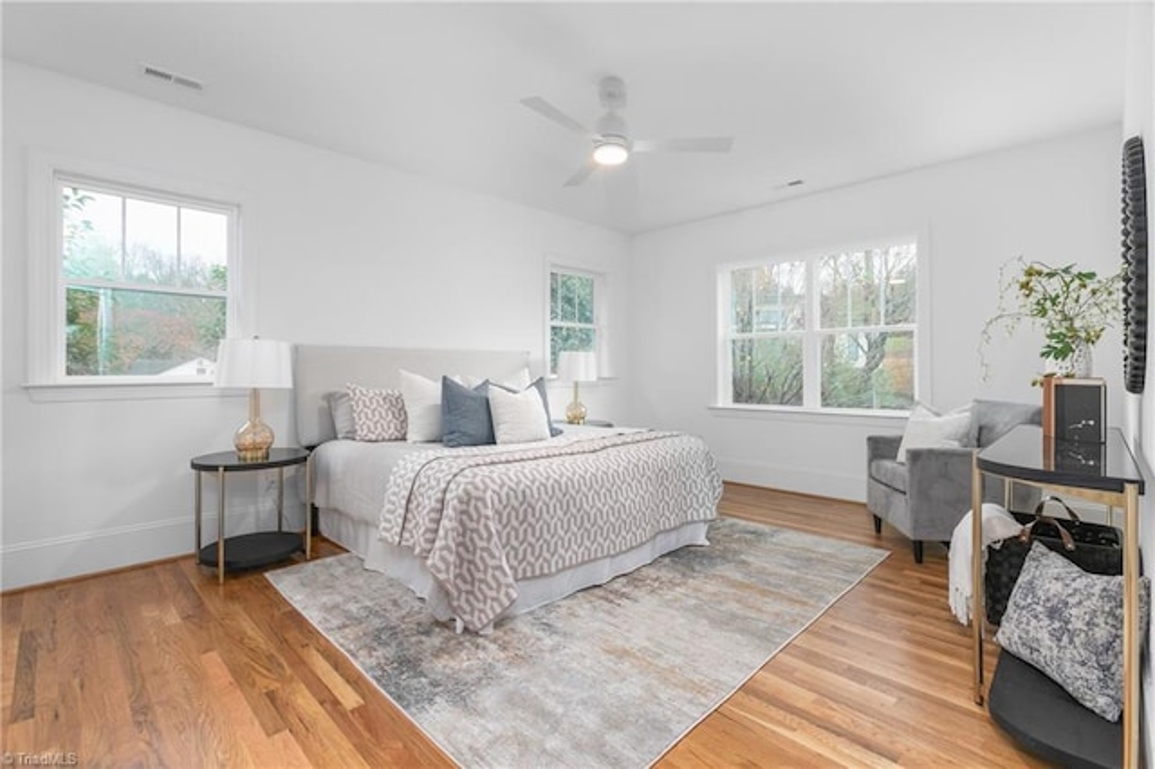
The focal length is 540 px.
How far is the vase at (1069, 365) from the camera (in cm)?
201.0
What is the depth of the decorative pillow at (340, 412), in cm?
366.0
